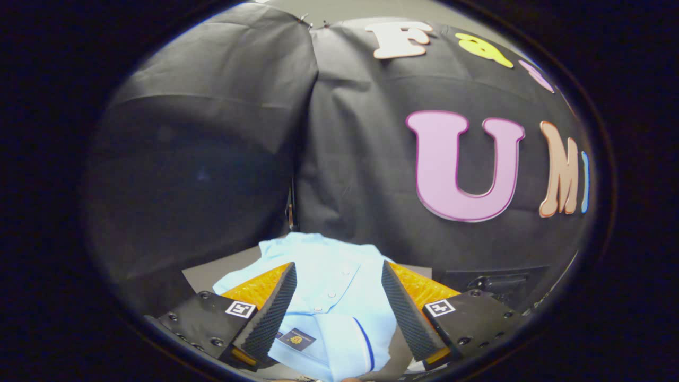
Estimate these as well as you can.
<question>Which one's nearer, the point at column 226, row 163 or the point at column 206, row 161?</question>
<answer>point at column 206, row 161</answer>
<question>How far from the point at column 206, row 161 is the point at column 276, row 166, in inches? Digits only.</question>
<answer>7.0</answer>
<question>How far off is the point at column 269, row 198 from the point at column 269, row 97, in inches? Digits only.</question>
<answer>11.0</answer>
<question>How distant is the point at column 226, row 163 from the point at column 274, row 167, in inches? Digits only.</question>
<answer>5.1</answer>
